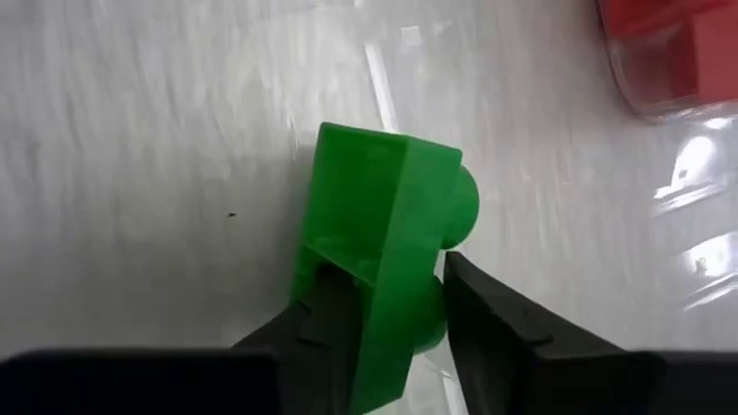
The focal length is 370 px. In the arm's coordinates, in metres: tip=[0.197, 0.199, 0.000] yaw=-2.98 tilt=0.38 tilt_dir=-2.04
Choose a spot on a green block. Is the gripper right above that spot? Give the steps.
Green block: pixel (381, 249)
Going straight down, the gripper lands at: (405, 271)
Offset right in the image ~ -0.014 m
Offset up in the image ~ 0.011 m
Image right, in the arm's axes = (cos(yaw), sin(yaw)) = (cos(-2.98), sin(-2.98)) = (-0.987, -0.161)
Image up, in the arm's axes = (-sin(yaw), cos(yaw)) = (0.161, -0.987)
Move = offset right * image right + offset up * image up = -0.014 * (-0.987, -0.161) + 0.011 * (0.161, -0.987) = (0.016, -0.009) m
Target = tip + move = (0.197, 0.199) + (0.016, -0.009) = (0.213, 0.190) m
Distance to move = sqrt(0.016**2 + (-0.009)**2) = 0.018 m
Lined up (within 0.02 m)? 0.018 < 0.02, so yes
